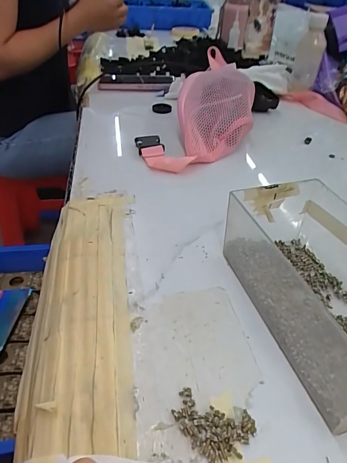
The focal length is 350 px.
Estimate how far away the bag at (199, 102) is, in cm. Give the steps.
Opposite edges: (233, 63), (149, 168)
Real span ~ 20.8 cm
Apparent span = sqrt((233 - 149)**2 + (168 - 63)**2) = 134 px
Distance = focal length * real span / apparent span = 350 * 20.8 / 134 = 54.3 cm
